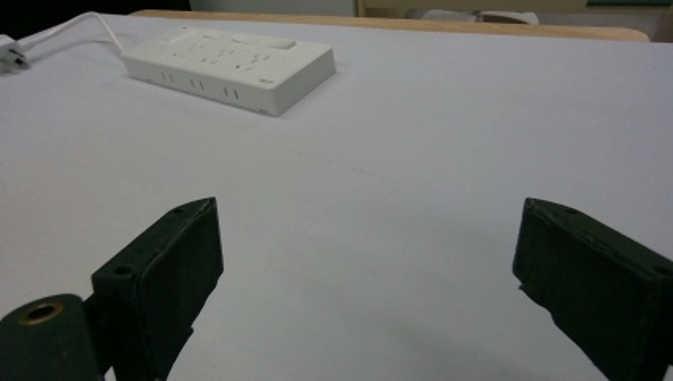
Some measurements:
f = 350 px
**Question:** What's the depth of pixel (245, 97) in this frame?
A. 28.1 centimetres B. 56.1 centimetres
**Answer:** A

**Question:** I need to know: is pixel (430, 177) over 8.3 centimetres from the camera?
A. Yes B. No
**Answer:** A

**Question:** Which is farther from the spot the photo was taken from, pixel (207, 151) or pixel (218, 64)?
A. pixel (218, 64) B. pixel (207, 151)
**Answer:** A

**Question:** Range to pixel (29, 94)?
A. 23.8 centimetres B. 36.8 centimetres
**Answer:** B

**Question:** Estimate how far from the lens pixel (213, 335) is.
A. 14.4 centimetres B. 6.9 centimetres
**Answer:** A

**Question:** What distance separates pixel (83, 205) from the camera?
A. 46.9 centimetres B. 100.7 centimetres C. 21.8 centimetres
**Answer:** C

